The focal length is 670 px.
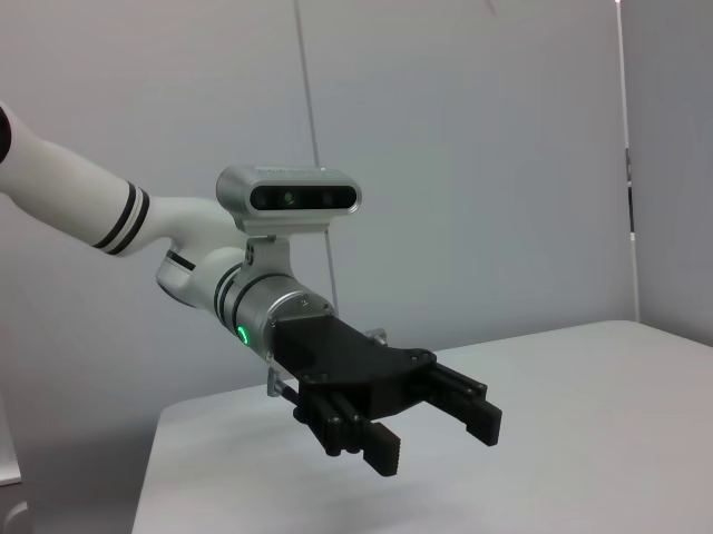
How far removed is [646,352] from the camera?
0.768 m

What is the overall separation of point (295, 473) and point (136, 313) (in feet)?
1.108

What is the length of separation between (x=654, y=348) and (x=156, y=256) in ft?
1.921

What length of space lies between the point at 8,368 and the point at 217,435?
29.2cm

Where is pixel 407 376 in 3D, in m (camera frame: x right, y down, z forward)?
(0.025, 0.062, 0.388)

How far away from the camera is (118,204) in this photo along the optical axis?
1.779 feet

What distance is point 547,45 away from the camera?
843 mm

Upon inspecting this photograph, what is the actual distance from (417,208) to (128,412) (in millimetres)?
429

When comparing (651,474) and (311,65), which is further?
(311,65)

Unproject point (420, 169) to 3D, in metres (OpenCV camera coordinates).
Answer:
(0.070, -0.124, 0.841)

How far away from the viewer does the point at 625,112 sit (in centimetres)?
86.5

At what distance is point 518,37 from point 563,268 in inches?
11.80

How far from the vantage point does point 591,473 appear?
50.6 cm

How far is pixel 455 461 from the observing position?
1.810 feet

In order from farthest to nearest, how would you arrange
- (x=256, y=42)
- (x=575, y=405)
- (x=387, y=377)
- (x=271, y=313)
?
(x=256, y=42), (x=575, y=405), (x=271, y=313), (x=387, y=377)

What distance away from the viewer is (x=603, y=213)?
88.7 cm

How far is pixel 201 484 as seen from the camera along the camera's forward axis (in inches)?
22.19

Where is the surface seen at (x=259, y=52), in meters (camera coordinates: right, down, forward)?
(-0.121, -0.249, 0.782)

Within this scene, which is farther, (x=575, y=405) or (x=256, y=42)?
(x=256, y=42)

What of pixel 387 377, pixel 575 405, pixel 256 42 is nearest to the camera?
pixel 387 377

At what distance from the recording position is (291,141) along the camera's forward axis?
80.5 cm

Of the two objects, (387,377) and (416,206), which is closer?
(387,377)

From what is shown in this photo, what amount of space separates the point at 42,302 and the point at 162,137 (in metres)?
0.233
